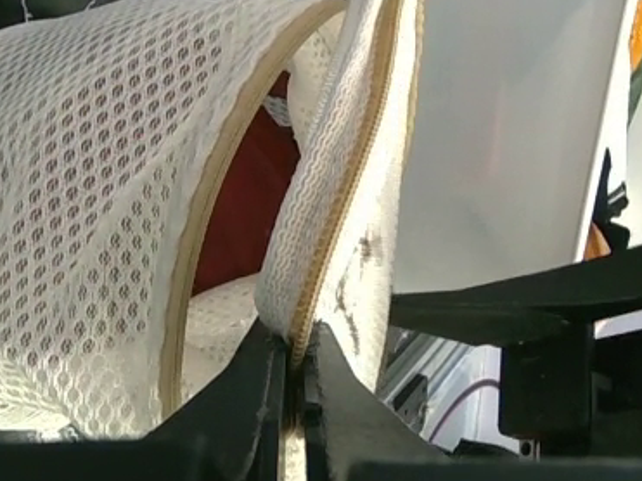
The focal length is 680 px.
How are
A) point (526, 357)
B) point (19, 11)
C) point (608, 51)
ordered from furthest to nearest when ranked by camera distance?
point (608, 51) > point (526, 357) > point (19, 11)

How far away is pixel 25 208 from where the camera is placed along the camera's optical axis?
16.6 centimetres

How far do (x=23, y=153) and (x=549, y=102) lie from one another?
9.50 inches

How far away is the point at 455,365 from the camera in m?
0.779

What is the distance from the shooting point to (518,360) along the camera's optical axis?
0.283 meters

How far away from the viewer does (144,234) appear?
0.477 ft

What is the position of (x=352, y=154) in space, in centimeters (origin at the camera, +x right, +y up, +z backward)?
(0.7, 1.8, -14.5)

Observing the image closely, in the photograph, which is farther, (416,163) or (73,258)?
(416,163)

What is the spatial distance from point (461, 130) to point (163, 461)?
0.335m

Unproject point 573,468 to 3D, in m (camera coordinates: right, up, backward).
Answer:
(0.013, -0.011, -0.034)

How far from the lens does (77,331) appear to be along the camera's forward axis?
0.508 ft

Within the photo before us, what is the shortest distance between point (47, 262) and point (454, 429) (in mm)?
742

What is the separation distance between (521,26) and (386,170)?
0.698 feet

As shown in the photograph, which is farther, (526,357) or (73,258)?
(526,357)

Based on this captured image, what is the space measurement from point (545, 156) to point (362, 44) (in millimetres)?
194

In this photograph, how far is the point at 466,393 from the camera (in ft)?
2.755

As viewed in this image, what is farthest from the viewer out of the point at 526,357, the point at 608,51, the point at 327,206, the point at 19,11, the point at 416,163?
the point at 416,163

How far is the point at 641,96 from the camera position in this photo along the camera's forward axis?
60.2 centimetres

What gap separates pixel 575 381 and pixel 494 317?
0.130 feet

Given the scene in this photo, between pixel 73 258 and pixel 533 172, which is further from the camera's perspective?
pixel 533 172

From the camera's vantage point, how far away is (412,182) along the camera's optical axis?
371mm

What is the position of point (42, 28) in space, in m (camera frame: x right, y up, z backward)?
(-0.088, 0.067, -0.209)

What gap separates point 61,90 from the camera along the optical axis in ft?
0.563
